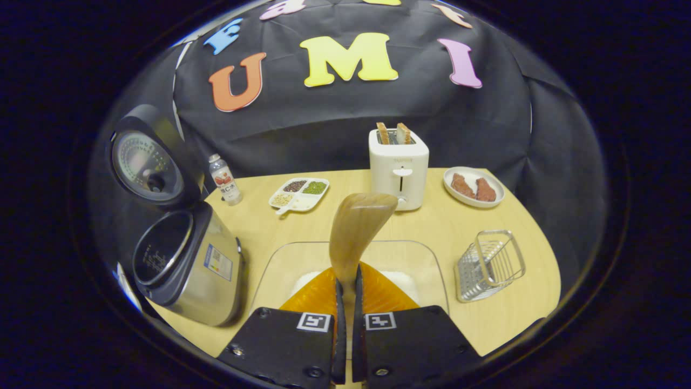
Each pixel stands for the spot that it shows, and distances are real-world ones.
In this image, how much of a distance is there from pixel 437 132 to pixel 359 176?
39.3 centimetres

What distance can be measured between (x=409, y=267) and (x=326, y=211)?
25.8 centimetres

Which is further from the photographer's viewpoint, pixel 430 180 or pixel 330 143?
pixel 330 143

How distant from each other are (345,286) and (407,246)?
0.248 m

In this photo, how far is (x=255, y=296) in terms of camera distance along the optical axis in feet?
0.786

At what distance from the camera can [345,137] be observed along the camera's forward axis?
640 mm

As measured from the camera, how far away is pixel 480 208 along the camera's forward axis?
370 mm

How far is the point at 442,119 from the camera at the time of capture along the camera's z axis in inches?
21.92

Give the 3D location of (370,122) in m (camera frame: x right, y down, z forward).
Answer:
(0.092, -0.322, 0.601)

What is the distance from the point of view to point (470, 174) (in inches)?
18.92

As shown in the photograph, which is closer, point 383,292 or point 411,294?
point 383,292

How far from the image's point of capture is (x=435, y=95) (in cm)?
50.1

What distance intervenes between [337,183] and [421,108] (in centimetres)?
46.4

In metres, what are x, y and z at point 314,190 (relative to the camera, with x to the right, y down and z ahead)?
(-0.093, -0.025, 0.510)

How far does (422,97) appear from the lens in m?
0.517

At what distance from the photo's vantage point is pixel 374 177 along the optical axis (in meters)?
0.369

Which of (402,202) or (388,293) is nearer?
(388,293)
